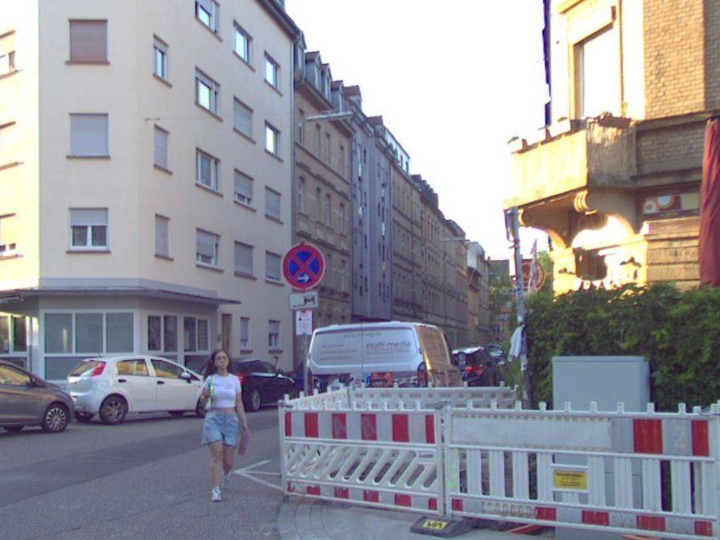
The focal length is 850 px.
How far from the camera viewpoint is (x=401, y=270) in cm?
6839

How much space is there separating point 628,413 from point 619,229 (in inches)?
334

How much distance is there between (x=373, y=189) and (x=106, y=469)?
4962 cm

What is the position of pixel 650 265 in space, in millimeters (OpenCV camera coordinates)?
(4712, -41, 14868)

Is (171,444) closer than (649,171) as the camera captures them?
Yes

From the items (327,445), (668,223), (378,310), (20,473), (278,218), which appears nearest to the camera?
(327,445)

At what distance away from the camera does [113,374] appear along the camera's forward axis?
1803 centimetres

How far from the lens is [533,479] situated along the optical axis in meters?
8.35

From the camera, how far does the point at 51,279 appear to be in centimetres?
2433

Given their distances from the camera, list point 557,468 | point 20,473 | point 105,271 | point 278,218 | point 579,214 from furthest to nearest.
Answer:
1. point 278,218
2. point 105,271
3. point 579,214
4. point 20,473
5. point 557,468

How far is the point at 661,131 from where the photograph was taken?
49.1 ft

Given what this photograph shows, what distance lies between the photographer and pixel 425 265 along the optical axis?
266 ft

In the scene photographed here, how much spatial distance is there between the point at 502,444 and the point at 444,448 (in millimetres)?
523

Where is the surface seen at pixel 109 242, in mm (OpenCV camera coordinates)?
(-7499, -816, 24788)

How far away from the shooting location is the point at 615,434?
21.8 feet

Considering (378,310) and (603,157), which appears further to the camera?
(378,310)

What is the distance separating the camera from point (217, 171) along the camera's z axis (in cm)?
3188

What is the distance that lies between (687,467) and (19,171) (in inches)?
884

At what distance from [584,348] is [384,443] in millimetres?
2030

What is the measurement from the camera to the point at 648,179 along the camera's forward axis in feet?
48.5

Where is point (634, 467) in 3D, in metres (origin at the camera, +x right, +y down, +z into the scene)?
(2.02, 1.45, 6.61)

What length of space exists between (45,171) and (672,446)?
21858mm

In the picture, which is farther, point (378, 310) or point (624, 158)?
point (378, 310)
